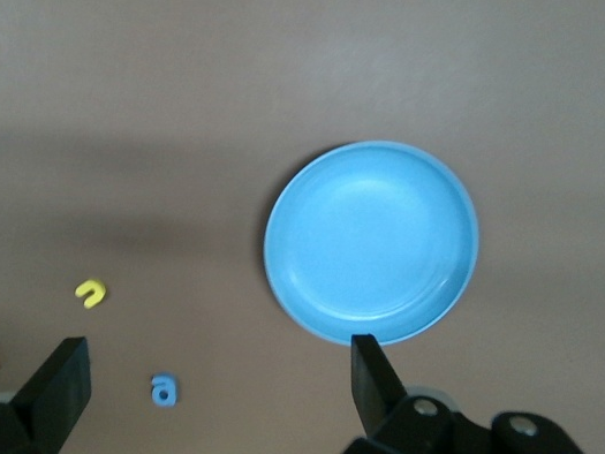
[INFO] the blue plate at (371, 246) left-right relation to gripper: Right
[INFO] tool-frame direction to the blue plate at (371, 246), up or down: Down
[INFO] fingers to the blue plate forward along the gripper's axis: 27 cm
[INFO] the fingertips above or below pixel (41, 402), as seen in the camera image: Above
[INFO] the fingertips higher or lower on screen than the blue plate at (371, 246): Lower
